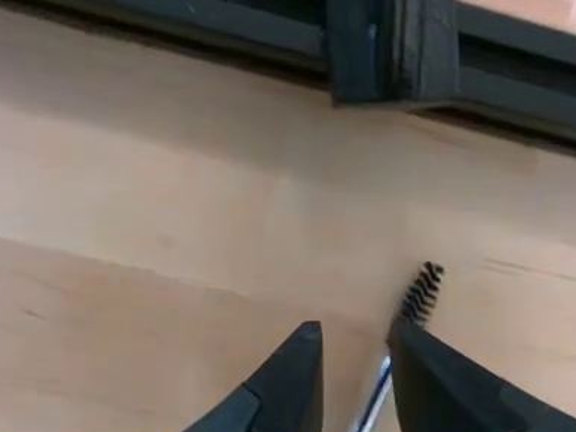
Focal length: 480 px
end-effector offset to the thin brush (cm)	1.6 right, 0.1 up, 2.2 forward
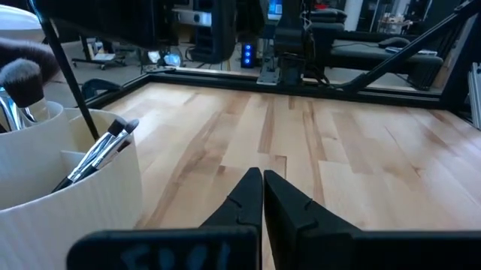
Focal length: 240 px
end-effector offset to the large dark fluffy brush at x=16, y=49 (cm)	18.0 left, 5.6 up, 9.5 forward
